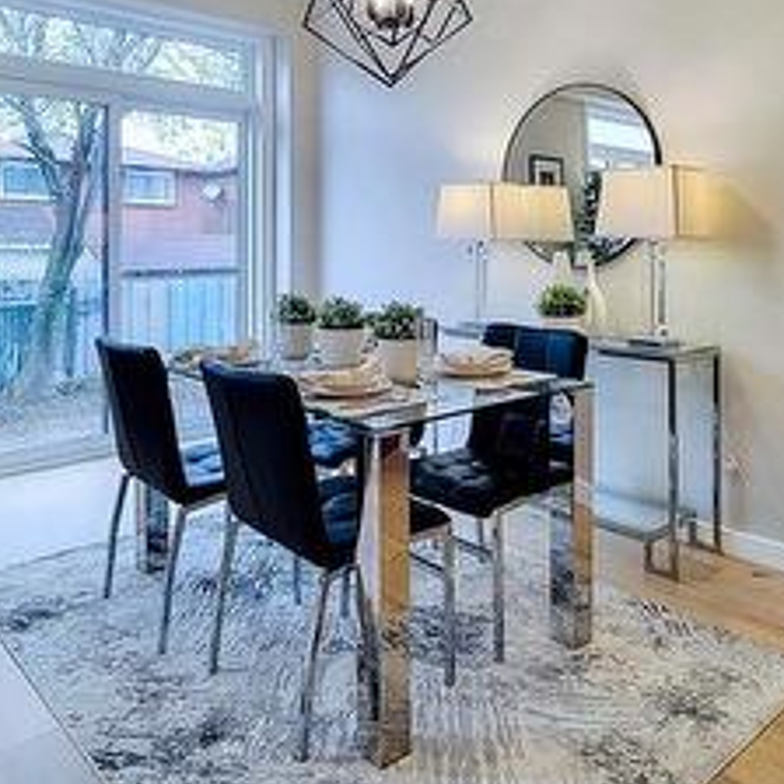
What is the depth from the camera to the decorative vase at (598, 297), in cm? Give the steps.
Edges: (591, 260), (595, 336)
True span across the view ≈ 32.4 cm
Apparent span = sqrt((595 - 591)^2 + (336 - 260)^2) = 76 px
Focal length ≈ 820 px
Depth = focal length * true span / apparent span = 820 * 32.4 / 76 = 349.6 cm
